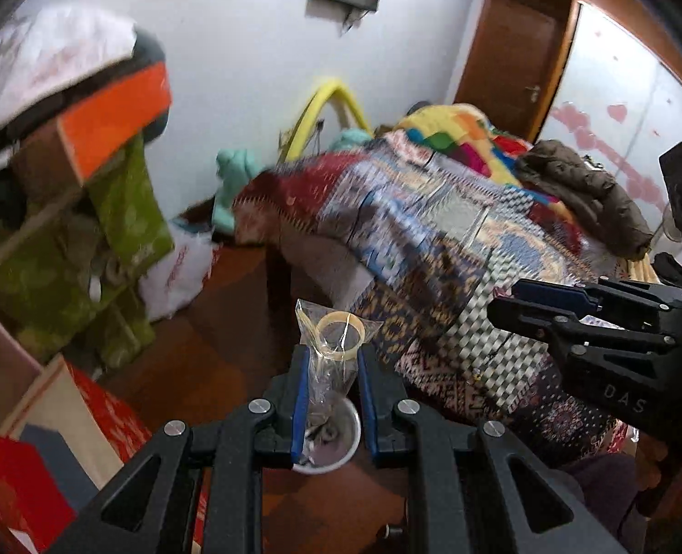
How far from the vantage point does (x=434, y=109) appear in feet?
2.88

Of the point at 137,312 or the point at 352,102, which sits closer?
the point at 137,312

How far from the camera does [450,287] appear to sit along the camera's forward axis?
0.44 m

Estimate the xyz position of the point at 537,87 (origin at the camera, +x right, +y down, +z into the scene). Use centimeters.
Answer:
(192.7, -185.9, 174.5)

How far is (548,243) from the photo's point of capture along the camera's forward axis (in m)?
0.56

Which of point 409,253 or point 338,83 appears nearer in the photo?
point 409,253

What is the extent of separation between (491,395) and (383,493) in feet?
1.31

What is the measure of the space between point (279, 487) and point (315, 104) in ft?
4.75

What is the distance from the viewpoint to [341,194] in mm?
472

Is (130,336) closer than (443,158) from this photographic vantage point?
Yes

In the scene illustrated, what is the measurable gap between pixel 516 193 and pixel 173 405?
1134mm

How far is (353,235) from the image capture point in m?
0.47

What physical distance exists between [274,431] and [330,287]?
1.435ft

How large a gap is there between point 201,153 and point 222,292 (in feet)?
1.77

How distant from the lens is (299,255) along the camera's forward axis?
1.797 feet

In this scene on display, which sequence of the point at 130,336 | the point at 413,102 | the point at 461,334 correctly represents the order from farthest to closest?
the point at 413,102 → the point at 130,336 → the point at 461,334

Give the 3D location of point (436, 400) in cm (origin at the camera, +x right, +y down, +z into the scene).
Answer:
(17.2, 22.0, 45.0)

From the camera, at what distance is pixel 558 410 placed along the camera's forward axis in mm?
352

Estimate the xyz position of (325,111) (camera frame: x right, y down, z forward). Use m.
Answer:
(-0.076, -0.875, 1.304)

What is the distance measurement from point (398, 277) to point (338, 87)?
1.21 metres

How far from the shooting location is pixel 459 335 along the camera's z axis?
0.41 metres

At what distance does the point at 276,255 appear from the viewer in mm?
677

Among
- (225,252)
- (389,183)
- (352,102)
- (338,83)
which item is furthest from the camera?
(352,102)
